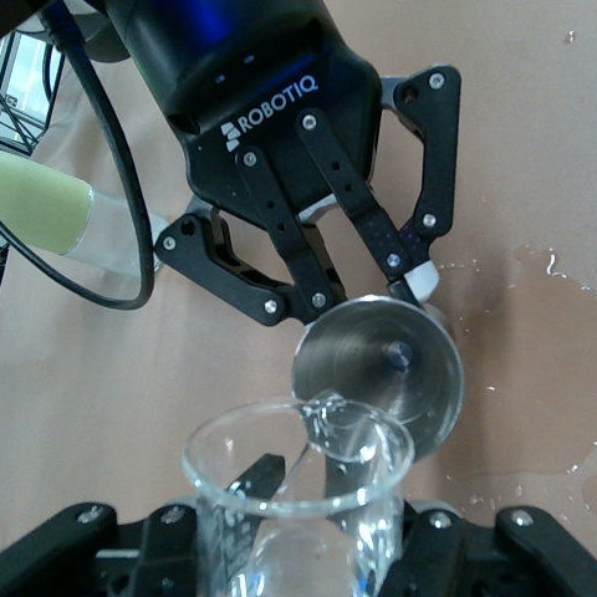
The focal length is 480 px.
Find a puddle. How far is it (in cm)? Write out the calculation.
Pixel: (547, 361)
Opposite edges: (521, 249), (541, 472)
Span in pixels = √((541 − 521)² + (472 − 249)²) = 224 px
Physical span ≈ 11.6 cm
Depth = focal length × physical span / span in pixels = 480 × 11.6 / 224 = 24.9 cm
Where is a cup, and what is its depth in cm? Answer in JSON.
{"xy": [296, 479], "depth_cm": 14.2}
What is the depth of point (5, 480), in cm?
59.1
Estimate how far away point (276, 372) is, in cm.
35.4
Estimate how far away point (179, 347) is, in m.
0.434
